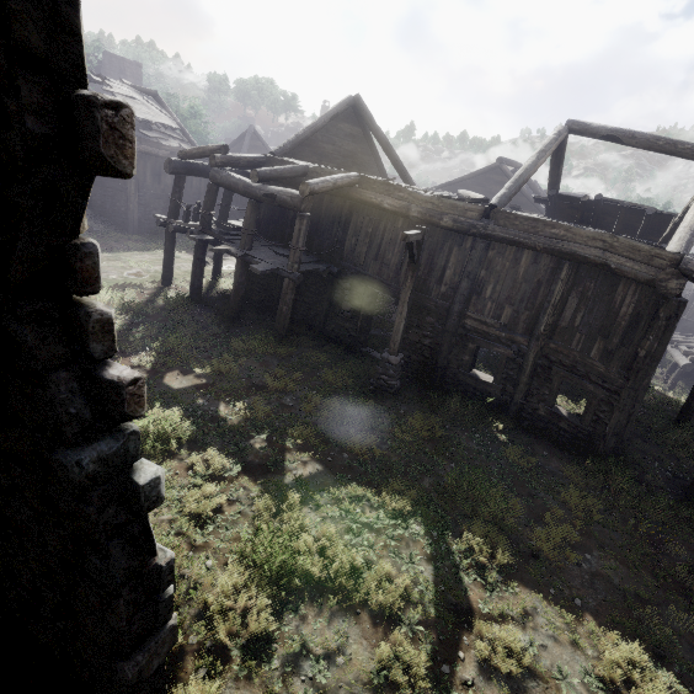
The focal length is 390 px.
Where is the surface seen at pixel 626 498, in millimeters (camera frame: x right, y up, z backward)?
(6366, -3449, -8743)

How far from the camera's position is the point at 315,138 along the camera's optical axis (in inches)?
677

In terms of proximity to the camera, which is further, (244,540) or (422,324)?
(422,324)

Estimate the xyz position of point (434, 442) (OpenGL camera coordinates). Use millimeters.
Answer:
(2215, -2389, -9801)

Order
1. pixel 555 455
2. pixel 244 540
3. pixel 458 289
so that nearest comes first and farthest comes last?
1. pixel 244 540
2. pixel 555 455
3. pixel 458 289

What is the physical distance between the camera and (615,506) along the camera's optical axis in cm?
861

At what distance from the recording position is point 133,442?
3.01m

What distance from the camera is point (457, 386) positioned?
12.3m

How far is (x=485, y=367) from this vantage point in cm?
1455

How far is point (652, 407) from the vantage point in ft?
45.4

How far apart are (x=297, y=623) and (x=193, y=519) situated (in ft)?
7.68

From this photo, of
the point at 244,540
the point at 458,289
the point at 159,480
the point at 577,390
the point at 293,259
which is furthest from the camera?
the point at 577,390

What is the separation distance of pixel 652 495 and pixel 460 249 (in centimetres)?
791

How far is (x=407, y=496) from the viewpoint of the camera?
780 centimetres

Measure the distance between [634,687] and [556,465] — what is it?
5.13 m

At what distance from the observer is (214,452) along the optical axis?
26.1ft

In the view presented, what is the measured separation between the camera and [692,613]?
20.5ft

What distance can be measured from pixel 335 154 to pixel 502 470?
1572 centimetres

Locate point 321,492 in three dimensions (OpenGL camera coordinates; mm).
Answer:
(-479, -2811, -7598)

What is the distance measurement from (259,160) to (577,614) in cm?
1601

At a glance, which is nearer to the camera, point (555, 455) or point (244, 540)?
point (244, 540)

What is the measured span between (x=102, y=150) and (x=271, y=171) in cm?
1190

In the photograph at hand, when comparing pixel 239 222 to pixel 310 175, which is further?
pixel 239 222
